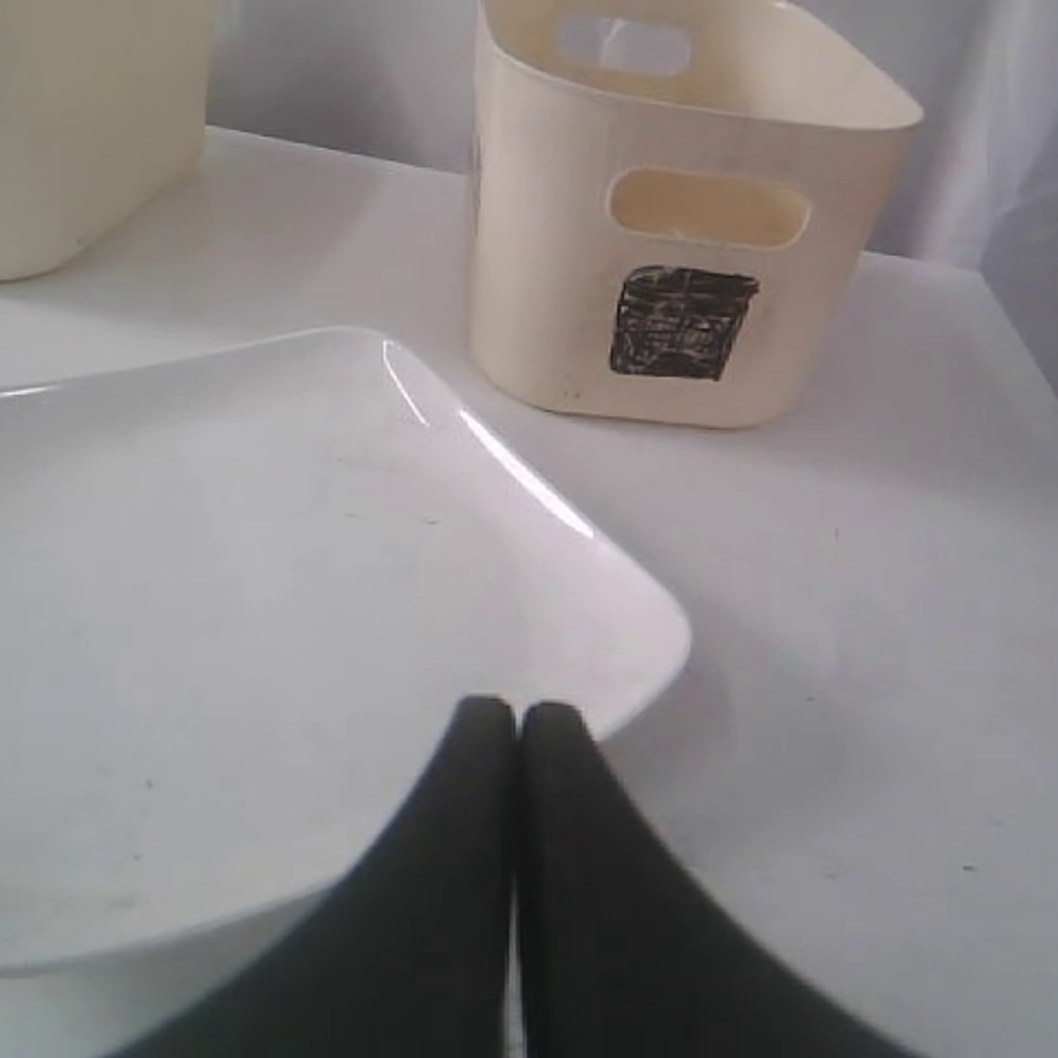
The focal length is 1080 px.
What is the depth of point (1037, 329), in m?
0.787
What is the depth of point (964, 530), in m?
0.467
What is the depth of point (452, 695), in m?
0.349
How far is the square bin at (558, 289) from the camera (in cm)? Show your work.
Actual size ≈ 15.9 cm
Edge pixels: (476, 210), (875, 216)
Size in the image = √((875 - 476)² + (216 - 210)²) = 399 px
Distance = focal length × actual size / size in the image = 1080 × 15.9 / 399 = 43.0 cm
